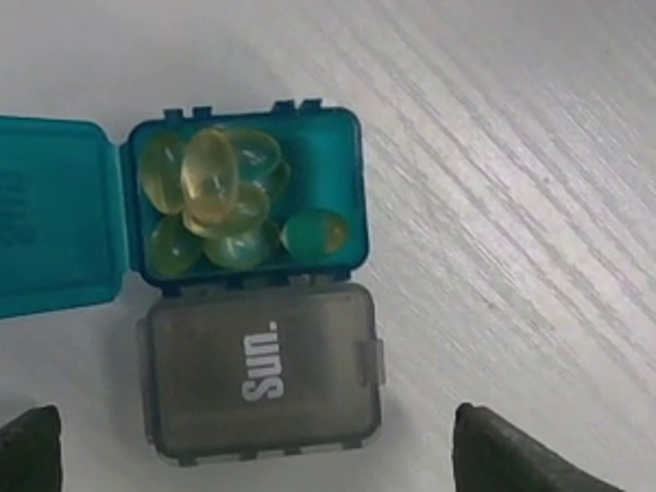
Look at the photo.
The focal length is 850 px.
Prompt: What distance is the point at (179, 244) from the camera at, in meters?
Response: 0.140 meters

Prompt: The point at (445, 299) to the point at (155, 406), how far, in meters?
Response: 0.062 meters

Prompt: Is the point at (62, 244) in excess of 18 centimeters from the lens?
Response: no

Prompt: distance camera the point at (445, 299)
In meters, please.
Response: 0.168 meters

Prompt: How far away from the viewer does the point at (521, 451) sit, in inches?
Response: 4.8 inches

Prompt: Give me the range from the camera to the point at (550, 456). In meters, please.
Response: 0.120 meters

